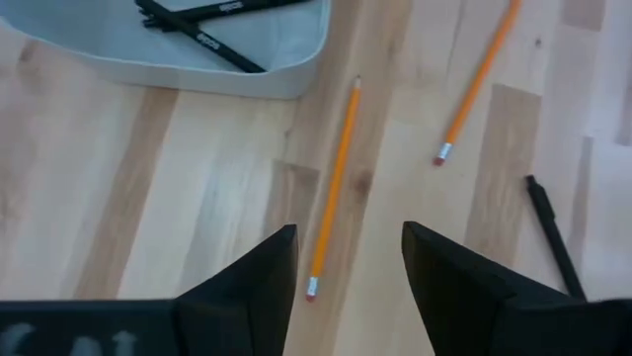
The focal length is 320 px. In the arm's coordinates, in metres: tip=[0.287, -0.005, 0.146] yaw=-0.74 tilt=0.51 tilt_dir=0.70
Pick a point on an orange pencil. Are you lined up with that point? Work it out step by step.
Orange pencil: at (334, 188)
Where the gripper would land: (319, 233)
Error right in the picture ≈ 0.012 m
Error up in the picture ≈ 0.037 m
Picture right, in the arm's axes = (cos(yaw), sin(yaw)) = (cos(-0.74), sin(-0.74)) = (0.738, -0.674)
Picture up, in the arm's axes = (-sin(yaw), cos(yaw)) = (0.674, 0.738)
Move = error right · picture right + error up · picture up = 0.012 · (0.738, -0.674) + 0.037 · (0.674, 0.738) = (0.034, 0.019) m
Goal = tip + move = (0.287, -0.005) + (0.034, 0.019) = (0.321, 0.014) m
Length of the move = √(0.034² + 0.019²) = 0.039 m
Lined up (within 0.02 m)? 0.039 ≥ 0.02, so no
